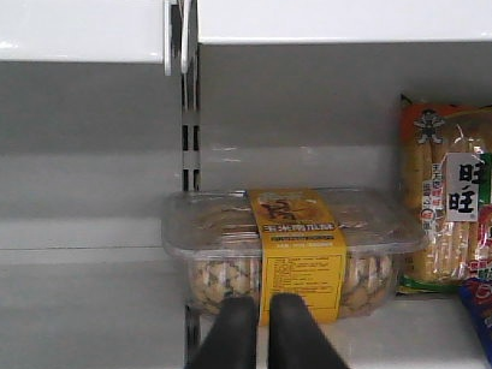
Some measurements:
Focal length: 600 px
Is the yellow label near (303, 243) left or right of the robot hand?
right

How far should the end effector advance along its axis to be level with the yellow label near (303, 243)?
35.8 cm from the fingertips.

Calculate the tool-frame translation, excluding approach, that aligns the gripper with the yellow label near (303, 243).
Go 4.1 cm to the right and 15.5 cm down.

